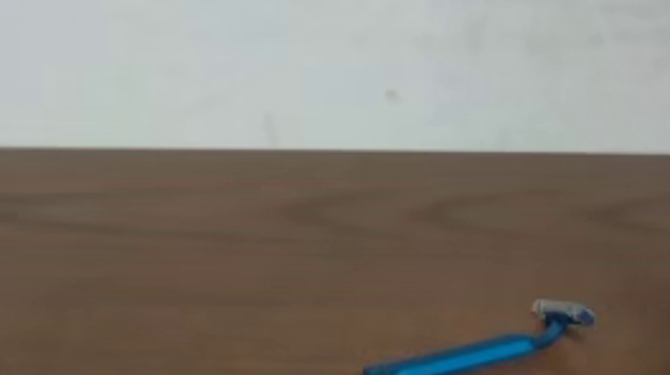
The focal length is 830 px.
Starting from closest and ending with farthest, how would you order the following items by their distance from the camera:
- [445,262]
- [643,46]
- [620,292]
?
[620,292], [445,262], [643,46]

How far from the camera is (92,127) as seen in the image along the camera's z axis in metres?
0.627

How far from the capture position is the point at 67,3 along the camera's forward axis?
0.588 m

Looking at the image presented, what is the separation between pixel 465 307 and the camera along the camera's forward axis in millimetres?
435

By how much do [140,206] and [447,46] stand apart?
0.769ft

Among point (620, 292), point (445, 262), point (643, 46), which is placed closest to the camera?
point (620, 292)

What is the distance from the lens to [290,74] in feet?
1.972

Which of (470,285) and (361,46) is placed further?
(361,46)

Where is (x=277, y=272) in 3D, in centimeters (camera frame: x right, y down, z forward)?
(-3.1, 4.9, 47.2)

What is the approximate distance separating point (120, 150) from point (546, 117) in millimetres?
313

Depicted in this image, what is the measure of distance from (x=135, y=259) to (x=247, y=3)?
0.197 m

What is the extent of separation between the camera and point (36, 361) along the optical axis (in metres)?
0.405

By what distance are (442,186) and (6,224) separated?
0.278 meters

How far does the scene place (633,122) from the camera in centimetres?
60.2

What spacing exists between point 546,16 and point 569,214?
5.59 inches

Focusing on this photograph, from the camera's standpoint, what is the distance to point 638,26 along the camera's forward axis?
1.875ft

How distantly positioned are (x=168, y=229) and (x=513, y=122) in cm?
25.9

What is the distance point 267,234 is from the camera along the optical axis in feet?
1.682

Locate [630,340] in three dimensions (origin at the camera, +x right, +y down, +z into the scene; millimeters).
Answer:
(152, 78, 403)

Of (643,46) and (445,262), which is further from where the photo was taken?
(643,46)

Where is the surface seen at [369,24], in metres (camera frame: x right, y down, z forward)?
(0.026, -0.111, 0.581)

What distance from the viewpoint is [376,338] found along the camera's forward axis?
1.355 feet

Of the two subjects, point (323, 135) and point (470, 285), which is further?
point (323, 135)
